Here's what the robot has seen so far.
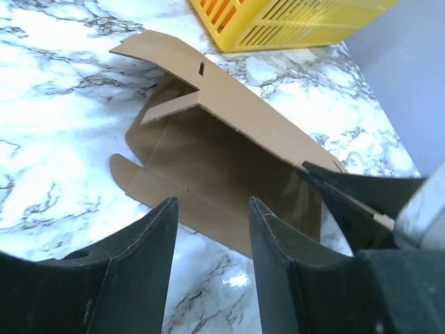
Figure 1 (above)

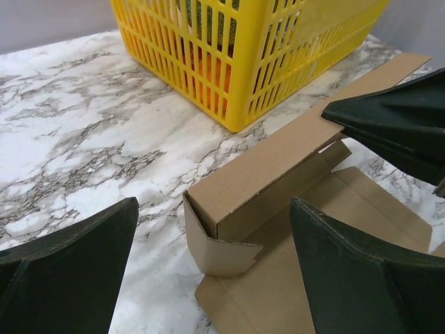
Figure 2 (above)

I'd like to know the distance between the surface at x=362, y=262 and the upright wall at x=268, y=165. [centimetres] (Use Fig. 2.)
about 10.5cm
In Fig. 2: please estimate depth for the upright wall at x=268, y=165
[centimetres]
about 17.4cm
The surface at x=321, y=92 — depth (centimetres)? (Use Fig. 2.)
about 45.9cm
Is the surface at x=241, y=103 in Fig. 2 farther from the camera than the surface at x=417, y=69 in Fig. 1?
no
